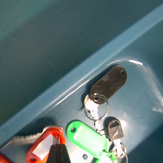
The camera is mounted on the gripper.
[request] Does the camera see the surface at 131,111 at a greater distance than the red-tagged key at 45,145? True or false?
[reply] true
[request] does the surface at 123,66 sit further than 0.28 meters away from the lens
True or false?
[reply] false
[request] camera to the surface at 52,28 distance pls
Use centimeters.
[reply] It's 10.0 centimeters away.
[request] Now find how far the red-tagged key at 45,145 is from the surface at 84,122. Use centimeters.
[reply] Looks like 4.6 centimeters.
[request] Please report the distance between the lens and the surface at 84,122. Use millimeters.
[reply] Maybe 111 millimeters.
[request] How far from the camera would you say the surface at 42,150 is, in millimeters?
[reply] Looks like 94 millimeters.
